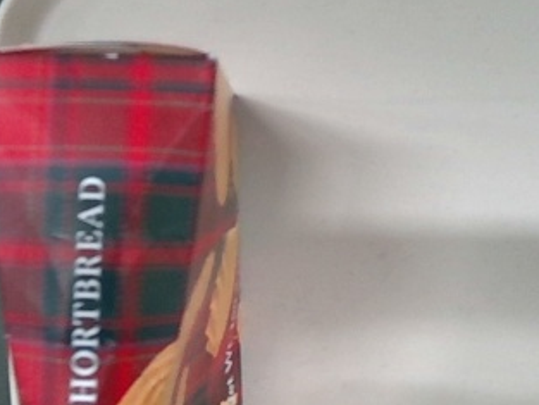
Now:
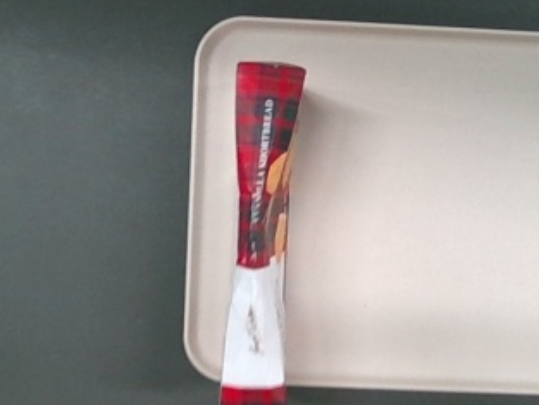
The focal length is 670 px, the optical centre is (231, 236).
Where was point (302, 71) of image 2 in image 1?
[204, 65]
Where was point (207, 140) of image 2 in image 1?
hidden
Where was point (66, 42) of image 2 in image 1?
out of view
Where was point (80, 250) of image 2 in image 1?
out of view
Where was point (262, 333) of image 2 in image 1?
out of view
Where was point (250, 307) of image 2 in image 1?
out of view
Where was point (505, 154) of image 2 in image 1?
out of view
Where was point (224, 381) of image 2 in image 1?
out of view
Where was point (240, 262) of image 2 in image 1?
out of view
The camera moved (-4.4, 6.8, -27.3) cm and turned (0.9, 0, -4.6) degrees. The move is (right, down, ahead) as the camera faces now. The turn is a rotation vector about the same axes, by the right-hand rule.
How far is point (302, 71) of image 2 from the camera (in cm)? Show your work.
In image 1: (204, 65)
Lens distortion: small
With the camera's turn undone = (204, 65) rotated by (-0.9, 0, 4.6) degrees = (217, 75)
Parallax in x = 217 - 302 = -85 px
Pixels from centre = 217 - 231 = -14 px
Depth = (focal length · move right - pixels from centre · move ahead) / parallax = (670 · (-4.4) - (-14) · (-27.3)) / (-85) = (-2948 - 382.2) / (-85) = -3330.2 / (-85) = 39.2 cm
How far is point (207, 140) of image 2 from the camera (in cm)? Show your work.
In image 1: hidden, so can't triangulate
Depth ≈ 48.7 cm
